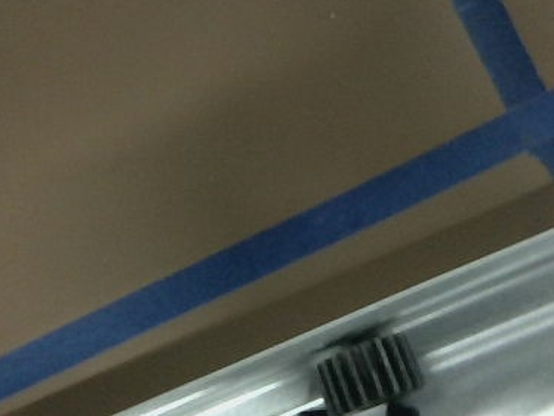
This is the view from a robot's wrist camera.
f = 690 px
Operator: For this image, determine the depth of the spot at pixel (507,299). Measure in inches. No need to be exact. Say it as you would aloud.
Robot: Six inches.
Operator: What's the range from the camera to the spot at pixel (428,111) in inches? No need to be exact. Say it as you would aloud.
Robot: Six inches.
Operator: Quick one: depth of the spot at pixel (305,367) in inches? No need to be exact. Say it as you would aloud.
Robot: Six inches.
